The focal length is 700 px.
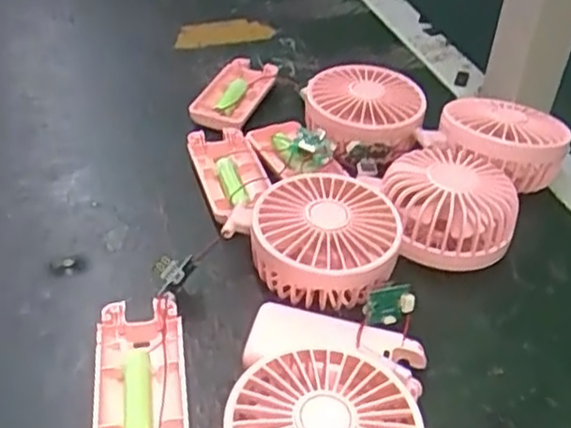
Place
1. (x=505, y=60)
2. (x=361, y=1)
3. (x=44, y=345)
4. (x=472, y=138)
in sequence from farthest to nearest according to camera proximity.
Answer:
(x=361, y=1) → (x=505, y=60) → (x=472, y=138) → (x=44, y=345)

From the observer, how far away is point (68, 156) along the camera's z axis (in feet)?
1.677

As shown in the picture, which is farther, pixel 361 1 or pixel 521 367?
pixel 361 1

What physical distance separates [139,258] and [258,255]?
76mm

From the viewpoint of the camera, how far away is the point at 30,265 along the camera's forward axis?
0.427 metres

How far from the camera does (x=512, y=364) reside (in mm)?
399

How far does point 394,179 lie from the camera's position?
454 millimetres

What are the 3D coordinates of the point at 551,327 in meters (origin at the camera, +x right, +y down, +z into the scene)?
(0.159, 0.068, 0.424)

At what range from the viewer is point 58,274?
1.392 feet

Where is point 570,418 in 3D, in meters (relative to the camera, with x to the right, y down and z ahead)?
(0.150, 0.107, 0.373)

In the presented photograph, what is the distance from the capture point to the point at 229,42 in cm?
69.2

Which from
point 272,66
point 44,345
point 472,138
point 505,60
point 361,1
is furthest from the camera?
point 361,1

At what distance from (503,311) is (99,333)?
238 millimetres

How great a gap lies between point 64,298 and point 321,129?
0.213m

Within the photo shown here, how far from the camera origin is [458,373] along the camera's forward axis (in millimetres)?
388

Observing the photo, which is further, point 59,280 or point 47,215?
point 47,215

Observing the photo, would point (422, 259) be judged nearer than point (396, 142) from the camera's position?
Yes

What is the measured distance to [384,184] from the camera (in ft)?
1.500

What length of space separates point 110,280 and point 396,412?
19.5cm

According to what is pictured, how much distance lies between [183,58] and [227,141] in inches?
7.36

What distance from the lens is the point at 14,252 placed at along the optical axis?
1.472 feet

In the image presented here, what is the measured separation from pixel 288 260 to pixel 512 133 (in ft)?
0.624

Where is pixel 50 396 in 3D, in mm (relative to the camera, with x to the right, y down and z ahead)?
(-122, 95, 363)
